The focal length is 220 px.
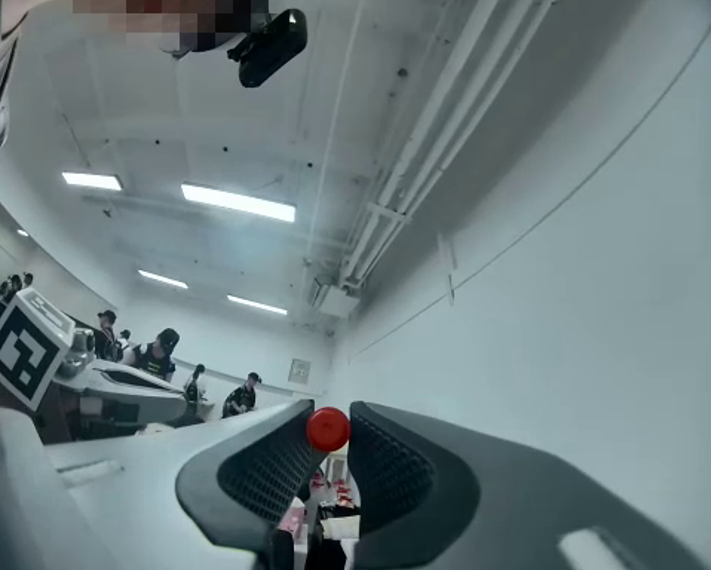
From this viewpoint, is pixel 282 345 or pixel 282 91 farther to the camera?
pixel 282 345

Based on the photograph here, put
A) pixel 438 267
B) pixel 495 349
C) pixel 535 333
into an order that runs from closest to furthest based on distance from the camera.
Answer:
pixel 535 333
pixel 495 349
pixel 438 267

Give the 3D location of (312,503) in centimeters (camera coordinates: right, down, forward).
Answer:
(-33.8, 188.3, 142.9)

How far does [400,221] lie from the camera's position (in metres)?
1.79

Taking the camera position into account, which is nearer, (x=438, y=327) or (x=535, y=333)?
(x=535, y=333)

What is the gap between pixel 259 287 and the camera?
419.8 centimetres

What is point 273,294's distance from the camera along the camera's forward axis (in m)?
4.27

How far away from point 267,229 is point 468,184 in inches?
99.04

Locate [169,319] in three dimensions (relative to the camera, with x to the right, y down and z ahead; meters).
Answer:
(-3.998, 0.729, 3.928)

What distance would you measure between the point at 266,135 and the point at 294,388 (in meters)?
4.45

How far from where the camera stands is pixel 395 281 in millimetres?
2552

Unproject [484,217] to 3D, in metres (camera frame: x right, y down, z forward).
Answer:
(0.828, -0.434, 1.324)

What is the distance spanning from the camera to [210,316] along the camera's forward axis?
4.26 meters

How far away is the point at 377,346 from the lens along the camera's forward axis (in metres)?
2.56

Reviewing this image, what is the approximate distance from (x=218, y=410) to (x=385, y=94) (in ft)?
18.32

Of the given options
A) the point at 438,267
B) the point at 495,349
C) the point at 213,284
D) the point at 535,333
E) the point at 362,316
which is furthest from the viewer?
the point at 213,284

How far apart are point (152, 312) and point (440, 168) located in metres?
5.74

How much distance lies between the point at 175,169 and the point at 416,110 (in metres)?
2.88

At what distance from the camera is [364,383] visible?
2.63 meters

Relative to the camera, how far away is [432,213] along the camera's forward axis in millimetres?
2047

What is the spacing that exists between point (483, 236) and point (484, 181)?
415mm

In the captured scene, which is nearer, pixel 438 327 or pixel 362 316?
pixel 438 327

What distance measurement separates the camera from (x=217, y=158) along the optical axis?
2.16m
